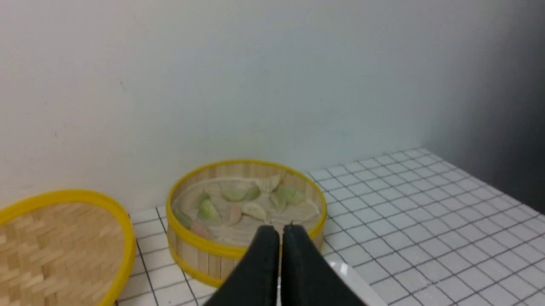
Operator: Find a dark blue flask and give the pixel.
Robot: No dark blue flask in this image.
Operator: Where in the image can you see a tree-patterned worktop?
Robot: Not visible.
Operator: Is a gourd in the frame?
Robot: No.
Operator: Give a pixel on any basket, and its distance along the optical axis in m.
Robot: x=200, y=261, 0.54 m
